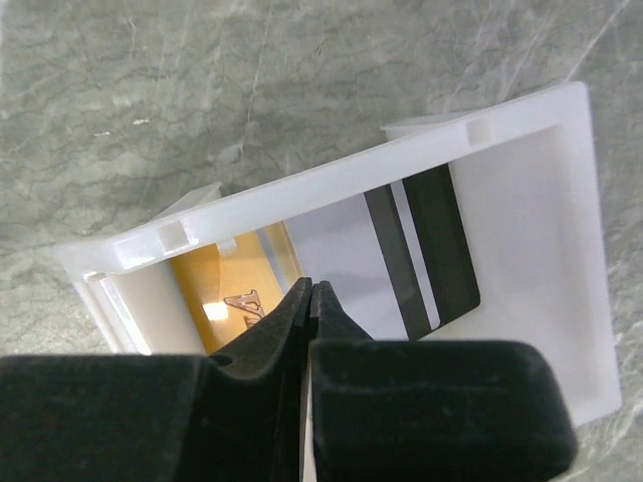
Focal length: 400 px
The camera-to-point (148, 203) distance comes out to 0.177 m.
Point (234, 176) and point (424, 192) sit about 0.091 m from each other.
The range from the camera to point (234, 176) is 0.180 m.
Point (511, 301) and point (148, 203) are 0.173 m apart.
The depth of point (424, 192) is 0.193 m.
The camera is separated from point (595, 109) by 0.198 m.
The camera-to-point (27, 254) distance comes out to 0.175 m.
